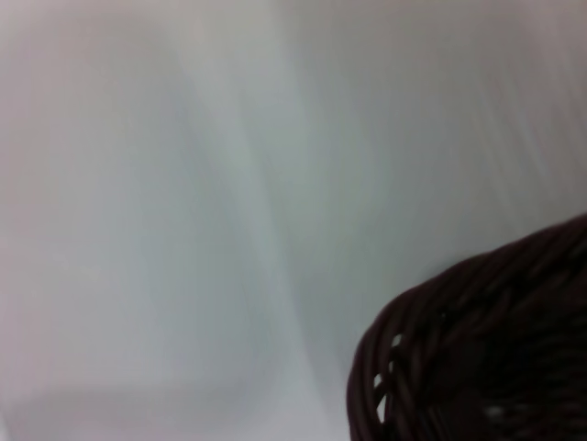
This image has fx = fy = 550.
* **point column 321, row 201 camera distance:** 22.3 cm
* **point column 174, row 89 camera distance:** 22.4 cm
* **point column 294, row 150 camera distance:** 22.4 cm
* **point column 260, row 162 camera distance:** 22.3 cm
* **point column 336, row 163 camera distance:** 22.5 cm
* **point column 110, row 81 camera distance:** 22.3 cm
